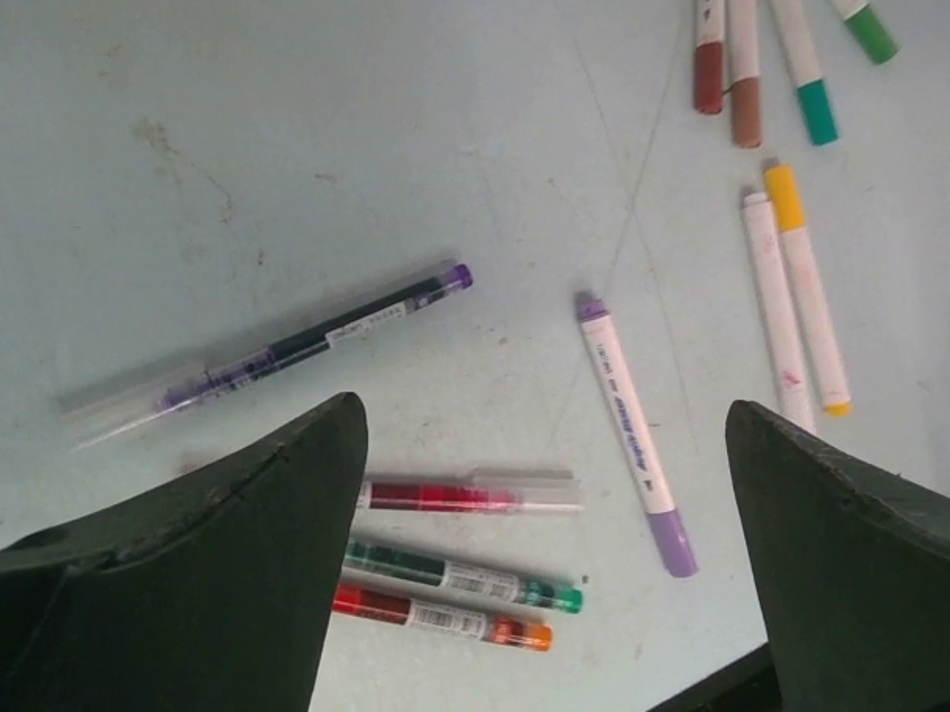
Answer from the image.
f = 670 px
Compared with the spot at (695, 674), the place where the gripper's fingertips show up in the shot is higher.
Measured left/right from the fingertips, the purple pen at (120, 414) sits 137 mm left.
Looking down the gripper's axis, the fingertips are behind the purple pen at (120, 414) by 38 mm.
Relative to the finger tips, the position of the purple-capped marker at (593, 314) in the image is higher.
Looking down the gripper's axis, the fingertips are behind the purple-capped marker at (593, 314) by 100 mm.
